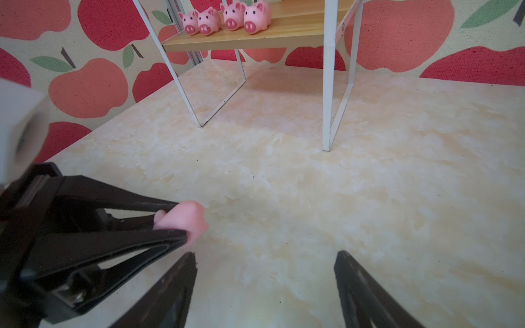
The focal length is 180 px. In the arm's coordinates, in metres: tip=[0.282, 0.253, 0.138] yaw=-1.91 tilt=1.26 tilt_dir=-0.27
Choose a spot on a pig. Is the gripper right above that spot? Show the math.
Pig: pixel (257, 12)
Going straight down, the gripper lands at: (288, 305)
Gap right in the image ≈ 0.005 m (as if seen from straight overhead; perspective puts the point's pixel left of the landing spot)
Gap up in the image ≈ 0.244 m
Image right, in the arm's axes = (cos(yaw), sin(yaw)) = (cos(-1.91), sin(-1.91)) = (-0.333, -0.943)
Image up, in the arm's axes = (-sin(yaw), cos(yaw)) = (0.943, -0.333)
Move = gap right · image right + gap up · image up = 0.005 · (-0.333, -0.943) + 0.244 · (0.943, -0.333) = (0.228, -0.086) m
Target = tip + move = (0.282, 0.253) + (0.228, -0.086) = (0.510, 0.167) m
Distance to move = √(0.228² + (-0.086)²) = 0.244 m
Lined up (within 0.02 m)? 0.244 ≥ 0.02, so no
